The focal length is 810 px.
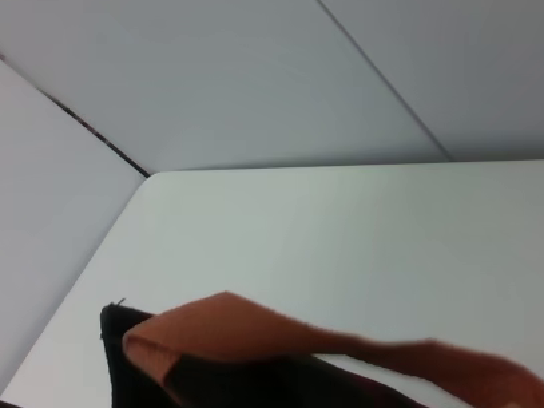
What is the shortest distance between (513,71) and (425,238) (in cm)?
12.5

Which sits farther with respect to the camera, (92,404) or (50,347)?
(50,347)

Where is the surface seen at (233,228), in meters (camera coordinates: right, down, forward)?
(-0.033, 0.021, 0.697)

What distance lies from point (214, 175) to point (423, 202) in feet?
0.913

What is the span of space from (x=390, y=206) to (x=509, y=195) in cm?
9.6

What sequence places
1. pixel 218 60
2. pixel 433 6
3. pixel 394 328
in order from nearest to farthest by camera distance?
1. pixel 433 6
2. pixel 394 328
3. pixel 218 60

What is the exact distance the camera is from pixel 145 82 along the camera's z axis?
27.49 inches

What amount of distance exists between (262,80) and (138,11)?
0.338 ft

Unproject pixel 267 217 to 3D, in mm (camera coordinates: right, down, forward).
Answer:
(-3, 11, 671)

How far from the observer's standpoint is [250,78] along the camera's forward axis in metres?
0.609

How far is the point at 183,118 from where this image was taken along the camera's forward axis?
723 millimetres

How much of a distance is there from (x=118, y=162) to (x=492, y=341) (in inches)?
20.88

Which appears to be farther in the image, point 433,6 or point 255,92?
point 255,92

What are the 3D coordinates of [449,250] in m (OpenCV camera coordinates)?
(0.112, 0.030, 0.505)

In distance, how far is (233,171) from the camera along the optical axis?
29.81 inches

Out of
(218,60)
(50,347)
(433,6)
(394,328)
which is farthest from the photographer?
(50,347)

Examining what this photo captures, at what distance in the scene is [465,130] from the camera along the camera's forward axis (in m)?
0.537

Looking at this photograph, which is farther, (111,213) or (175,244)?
(111,213)

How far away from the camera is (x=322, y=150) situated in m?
0.655

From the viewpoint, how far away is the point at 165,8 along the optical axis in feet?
1.901

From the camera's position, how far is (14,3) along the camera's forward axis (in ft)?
2.259

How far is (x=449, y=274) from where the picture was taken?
0.492 m

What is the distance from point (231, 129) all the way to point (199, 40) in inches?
4.57
